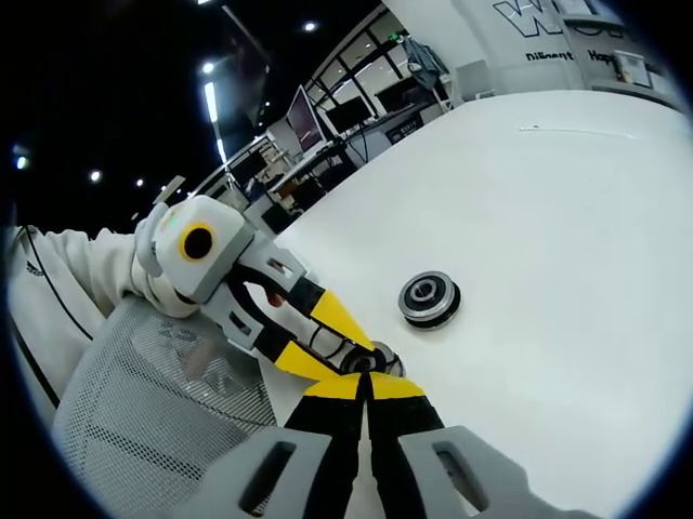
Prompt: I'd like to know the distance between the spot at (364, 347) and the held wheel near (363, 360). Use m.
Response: 0.009

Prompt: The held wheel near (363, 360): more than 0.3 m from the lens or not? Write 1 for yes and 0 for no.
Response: 0

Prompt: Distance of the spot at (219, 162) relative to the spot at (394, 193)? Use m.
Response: 5.822

